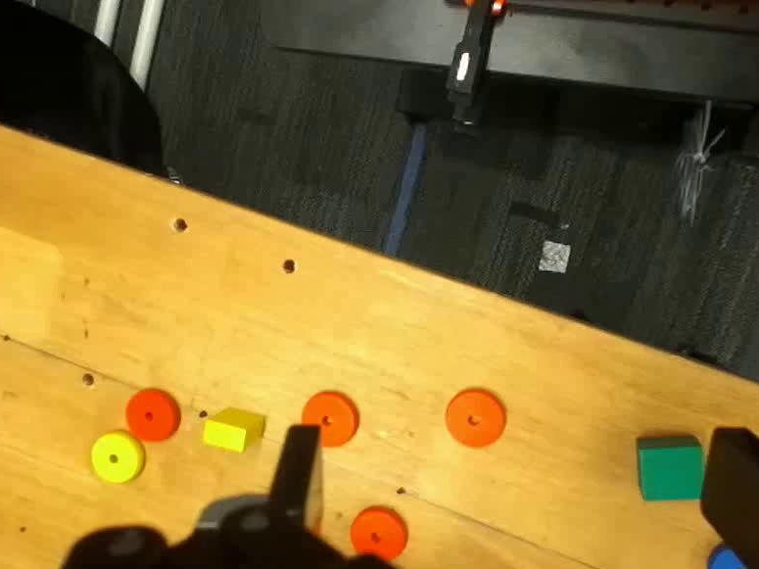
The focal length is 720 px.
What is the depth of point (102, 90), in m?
1.30
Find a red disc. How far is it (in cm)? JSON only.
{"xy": [151, 404], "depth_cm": 49.5}
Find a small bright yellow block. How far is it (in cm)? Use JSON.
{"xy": [234, 427], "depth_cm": 45.9}
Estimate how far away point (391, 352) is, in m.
0.46
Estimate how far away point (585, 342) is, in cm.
43.8
